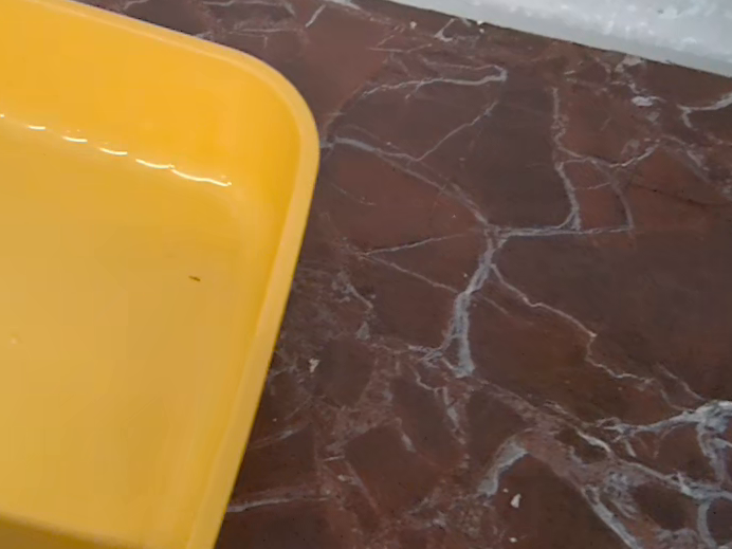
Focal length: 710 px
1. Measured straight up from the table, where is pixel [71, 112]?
Its height is 0.019 m.
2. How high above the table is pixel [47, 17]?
It's 0.067 m up.
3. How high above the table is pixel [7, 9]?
It's 0.066 m up.
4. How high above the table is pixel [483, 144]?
It's 0.000 m up.
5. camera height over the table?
The camera is at 0.301 m.
